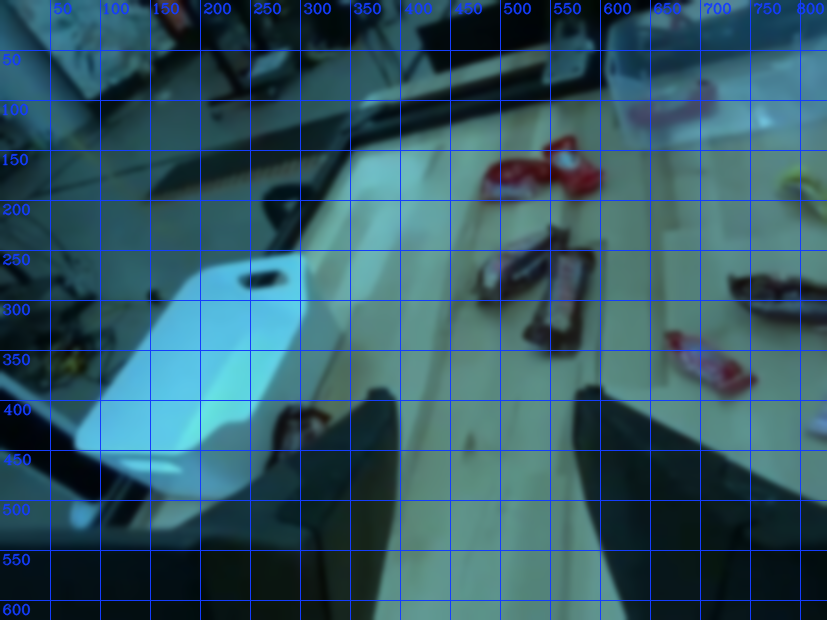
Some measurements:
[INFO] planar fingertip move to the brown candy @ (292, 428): left 0.117 meters and down 0.160 meters
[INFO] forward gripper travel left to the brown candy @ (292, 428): 0.256 meters
